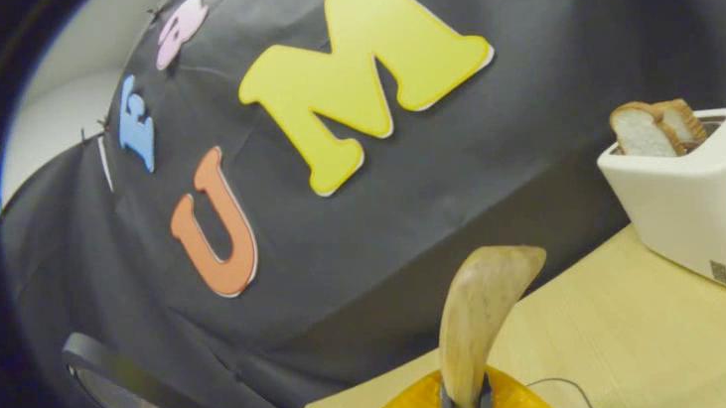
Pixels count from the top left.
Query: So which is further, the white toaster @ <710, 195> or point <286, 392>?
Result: point <286, 392>
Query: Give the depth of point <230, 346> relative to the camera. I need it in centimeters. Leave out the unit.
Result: 83.6
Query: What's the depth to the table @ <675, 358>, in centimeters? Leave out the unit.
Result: 15.6
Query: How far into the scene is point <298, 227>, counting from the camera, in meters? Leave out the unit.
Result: 0.594
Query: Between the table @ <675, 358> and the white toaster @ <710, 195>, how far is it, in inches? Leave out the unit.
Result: 6.9
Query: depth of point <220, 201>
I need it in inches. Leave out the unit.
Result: 26.6
